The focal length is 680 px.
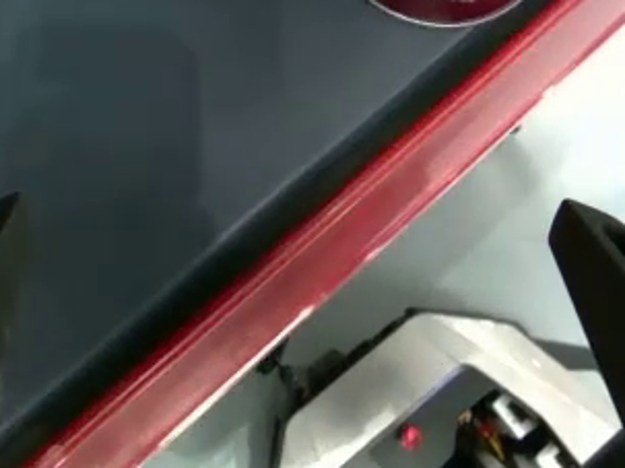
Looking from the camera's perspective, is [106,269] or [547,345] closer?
[106,269]

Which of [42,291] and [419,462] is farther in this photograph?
[419,462]

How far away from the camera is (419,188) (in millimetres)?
206

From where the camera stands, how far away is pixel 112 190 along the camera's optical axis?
0.167 m

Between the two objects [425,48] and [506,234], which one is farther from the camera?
[506,234]

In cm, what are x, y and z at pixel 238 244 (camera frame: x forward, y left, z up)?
(17.1, 2.0, -0.3)

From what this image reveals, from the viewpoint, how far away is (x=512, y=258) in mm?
1237

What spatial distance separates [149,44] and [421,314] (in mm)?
820

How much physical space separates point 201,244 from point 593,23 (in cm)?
14.2

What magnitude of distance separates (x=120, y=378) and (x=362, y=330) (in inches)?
39.53

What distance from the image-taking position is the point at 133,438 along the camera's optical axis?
17.4cm

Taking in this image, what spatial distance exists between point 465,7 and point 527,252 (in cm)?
111.7

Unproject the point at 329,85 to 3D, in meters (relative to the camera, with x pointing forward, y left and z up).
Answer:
(0.182, -0.003, 0.039)

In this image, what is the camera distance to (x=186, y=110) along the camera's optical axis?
0.571ft

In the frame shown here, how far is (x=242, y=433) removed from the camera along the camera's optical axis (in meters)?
1.047

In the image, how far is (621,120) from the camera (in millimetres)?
1314

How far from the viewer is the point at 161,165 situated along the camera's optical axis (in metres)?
0.170
